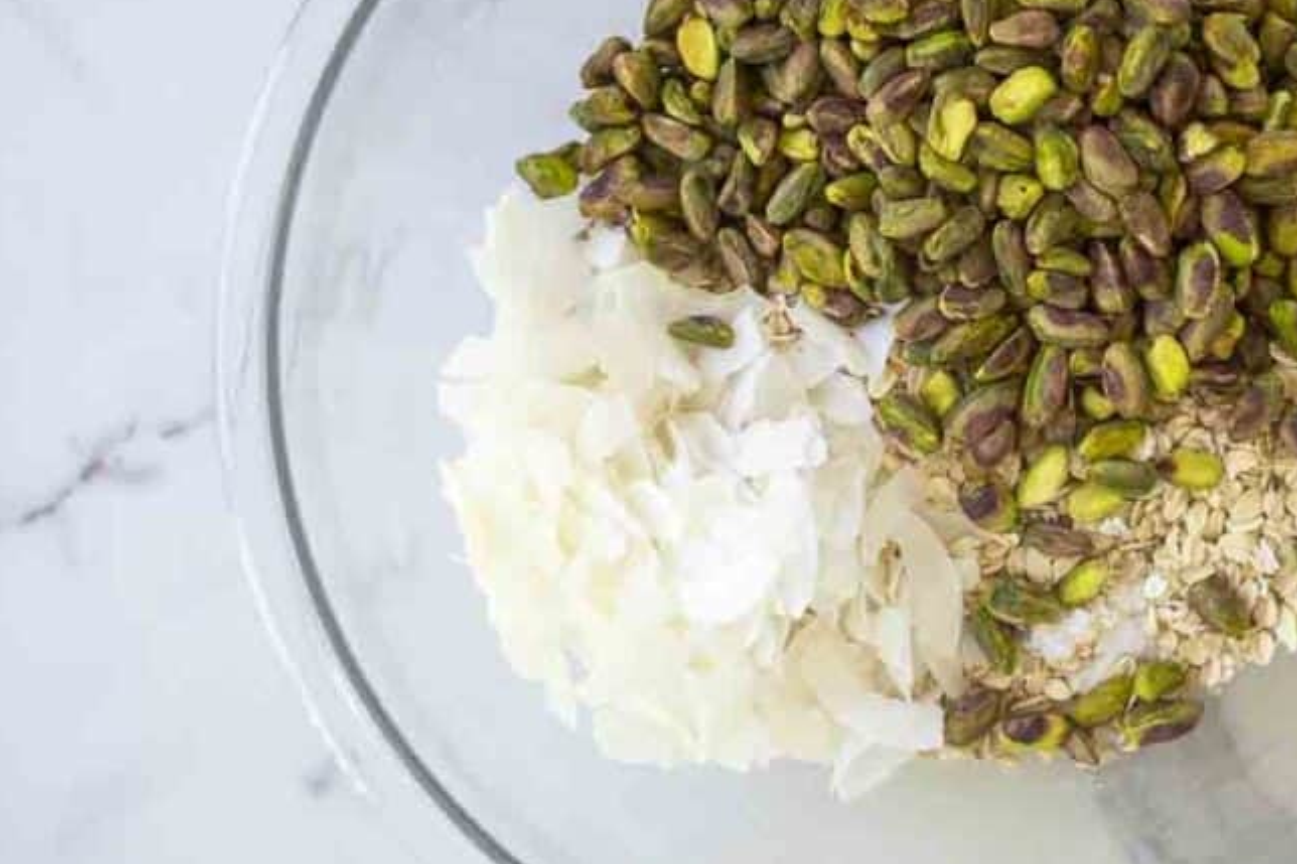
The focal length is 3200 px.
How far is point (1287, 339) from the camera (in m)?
0.684
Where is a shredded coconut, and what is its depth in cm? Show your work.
Pixel: (693, 516)
Endpoints: (474, 252), (903, 760)
Apparent size = √((903 - 474)² + (760 - 252)²) = 665 px
Physical size ≈ 14.0 cm
Depth = focal length × physical size / apparent size = 3200 × 14.0 / 665 = 67.4 cm
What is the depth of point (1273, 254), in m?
0.685
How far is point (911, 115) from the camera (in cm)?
67.9
